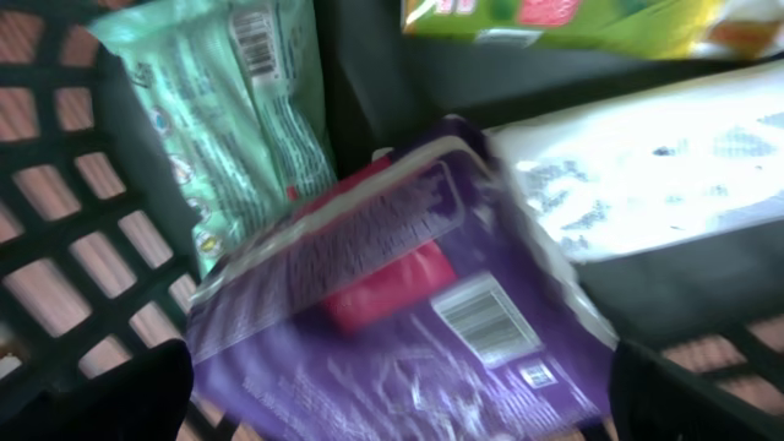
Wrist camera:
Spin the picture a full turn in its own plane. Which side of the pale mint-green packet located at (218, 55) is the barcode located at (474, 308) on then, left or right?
Right.
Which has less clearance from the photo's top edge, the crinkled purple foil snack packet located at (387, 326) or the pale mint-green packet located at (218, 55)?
The pale mint-green packet.
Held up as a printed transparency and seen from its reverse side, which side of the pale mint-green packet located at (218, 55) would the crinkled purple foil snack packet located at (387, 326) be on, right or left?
Left.
